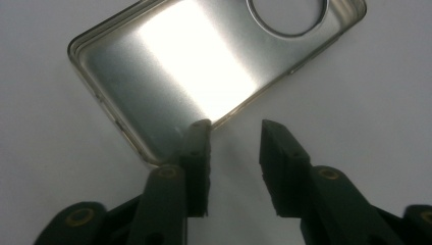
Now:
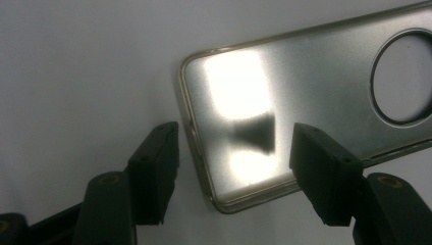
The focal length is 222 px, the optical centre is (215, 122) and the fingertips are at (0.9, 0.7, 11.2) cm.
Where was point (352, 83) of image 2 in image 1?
[236, 16]
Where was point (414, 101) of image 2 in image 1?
[308, 10]
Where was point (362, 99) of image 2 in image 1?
[253, 27]
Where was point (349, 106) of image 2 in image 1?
[244, 37]
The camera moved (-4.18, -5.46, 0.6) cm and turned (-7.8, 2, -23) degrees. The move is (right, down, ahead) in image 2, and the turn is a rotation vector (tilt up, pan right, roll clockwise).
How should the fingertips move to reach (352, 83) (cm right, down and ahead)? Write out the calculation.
Same point in image 1: (236, 16)
Lens distortion: small
Corrected for the turn = (236, 16) rotated by (7.8, -2, 23) degrees = (278, -5)
Shift in y = -5 - 83 = -88 px
Pixels from centre = -5 - 122 = -127 px
Depth = (focal length · move down - pixels from centre · move ahead) / shift = (222 · (-5.46) - (-127) · 0.6) / (-88) = (-1212.12 - (-76.2)) / (-88) = -1135.92 / (-88) = 12.9 cm
Right of the camera = (x - centre x) · depth / focal length = (352 - 215) · 12.9 / 222 = 8.0 cm
Down from the camera = (y - centre y) · depth / focal length = (83 - 122) · 12.9 / 222 = -2.3 cm
Offset = (right, down, depth) - fingertips = (8.0, -2.3, 12.9) - (0.9, 0.7, 11.2) = (7.1, -3.0, 1.7) cm
Would closing now pinch that exact spot? no
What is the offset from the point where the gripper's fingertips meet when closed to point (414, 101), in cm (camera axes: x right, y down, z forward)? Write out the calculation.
Same point in image 1: (308, 10)
Lens distortion: small
Corrected for the turn = (308, 10) rotated by (7.8, -2, 23) degrees = (349, 20)
Shift in y = 20 - 101 = -81 px
Pixels from centre = 20 - 122 = -102 px
Depth = (focal length · move down - pixels from centre · move ahead) / shift = (222 · (-5.46) - (-102) · 0.6) / (-81) = (-1212.12 - (-61.2)) / (-81) = -1150.92 / (-81) = 14.2 cm
Right of the camera = (x - centre x) · depth / focal length = (414 - 215) · 14.2 / 222 = 12.7 cm
Down from the camera = (y - centre y) · depth / focal length = (101 - 122) · 14.2 / 222 = -1.3 cm
Offset = (right, down, depth) - fingertips = (12.7, -1.3, 14.2) - (0.9, 0.7, 11.2) = (11.8, -2.0, 3.0) cm
Would closing now pinch that exact spot? no
